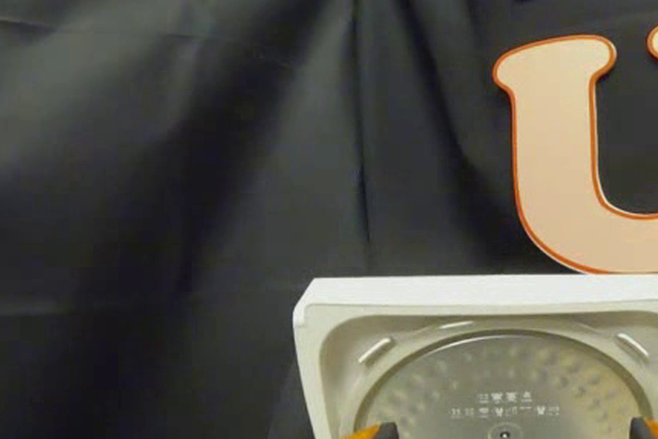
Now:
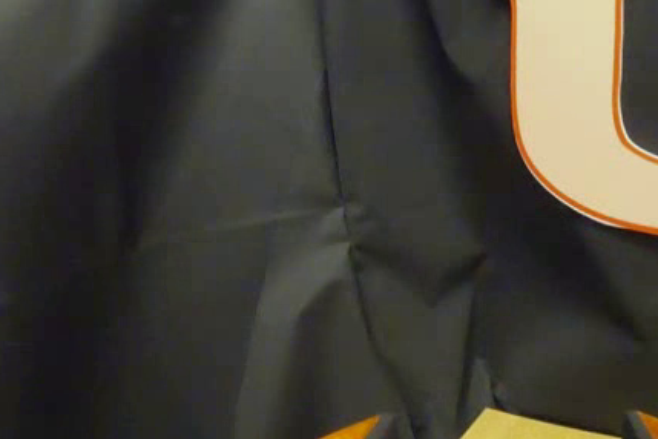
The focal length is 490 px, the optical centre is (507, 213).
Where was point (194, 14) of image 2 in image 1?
[254, 107]
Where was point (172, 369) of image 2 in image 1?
[208, 406]
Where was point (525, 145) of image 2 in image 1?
[526, 217]
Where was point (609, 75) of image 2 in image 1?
[588, 152]
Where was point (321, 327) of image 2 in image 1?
hidden
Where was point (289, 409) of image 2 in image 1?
out of view
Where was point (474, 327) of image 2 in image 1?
hidden
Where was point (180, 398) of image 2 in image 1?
[212, 434]
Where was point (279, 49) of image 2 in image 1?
[323, 144]
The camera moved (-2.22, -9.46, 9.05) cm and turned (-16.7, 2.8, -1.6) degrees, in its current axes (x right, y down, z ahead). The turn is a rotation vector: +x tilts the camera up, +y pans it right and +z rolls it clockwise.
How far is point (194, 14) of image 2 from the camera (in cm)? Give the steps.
Match in image 1: (254, 107)
Lens distortion: too large to triangulate
Estimated depth: about 46.3 cm
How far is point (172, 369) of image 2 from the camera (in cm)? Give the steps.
Match in image 1: (208, 406)
Lens distortion: too large to triangulate
Estimated depth: about 47.3 cm
